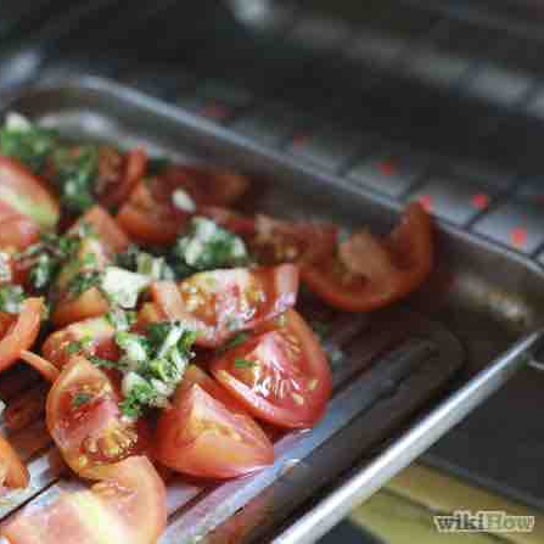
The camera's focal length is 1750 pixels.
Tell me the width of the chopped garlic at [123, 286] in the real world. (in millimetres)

14 mm

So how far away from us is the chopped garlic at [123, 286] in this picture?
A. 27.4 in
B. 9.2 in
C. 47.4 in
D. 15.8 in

A

